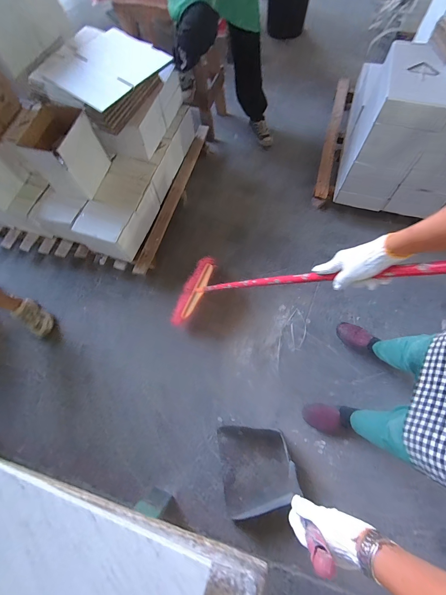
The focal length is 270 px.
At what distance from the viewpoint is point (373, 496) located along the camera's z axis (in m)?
1.005

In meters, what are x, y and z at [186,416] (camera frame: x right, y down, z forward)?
(-0.151, 0.498, 1.115)

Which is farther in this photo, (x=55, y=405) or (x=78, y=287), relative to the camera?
(x=78, y=287)

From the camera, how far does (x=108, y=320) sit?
4.225ft

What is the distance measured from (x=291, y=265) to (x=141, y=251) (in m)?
0.721

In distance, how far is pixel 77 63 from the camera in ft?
3.484

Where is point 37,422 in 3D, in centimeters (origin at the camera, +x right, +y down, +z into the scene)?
(-74.3, 49.8, 106.9)

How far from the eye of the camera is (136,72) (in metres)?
1.042

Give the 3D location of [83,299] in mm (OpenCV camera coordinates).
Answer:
(-696, 10, 1328)

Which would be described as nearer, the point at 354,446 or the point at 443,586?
the point at 443,586

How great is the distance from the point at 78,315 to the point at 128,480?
0.751m

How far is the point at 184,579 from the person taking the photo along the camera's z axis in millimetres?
299

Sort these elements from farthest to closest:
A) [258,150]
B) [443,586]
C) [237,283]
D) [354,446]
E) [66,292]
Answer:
[258,150]
[66,292]
[354,446]
[237,283]
[443,586]

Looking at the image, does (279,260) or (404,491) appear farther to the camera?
(279,260)

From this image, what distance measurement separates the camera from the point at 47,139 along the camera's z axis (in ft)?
3.351

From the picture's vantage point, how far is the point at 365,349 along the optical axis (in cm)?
118.5

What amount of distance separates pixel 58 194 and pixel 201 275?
687mm

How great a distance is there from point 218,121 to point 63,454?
6.455 feet

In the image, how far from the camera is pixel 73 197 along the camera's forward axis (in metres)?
1.142

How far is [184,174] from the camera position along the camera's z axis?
1482 mm

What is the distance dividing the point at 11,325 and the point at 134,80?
1179mm

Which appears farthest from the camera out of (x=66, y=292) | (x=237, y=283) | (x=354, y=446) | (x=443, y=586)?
(x=66, y=292)

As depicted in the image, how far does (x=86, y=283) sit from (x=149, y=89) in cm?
93.1
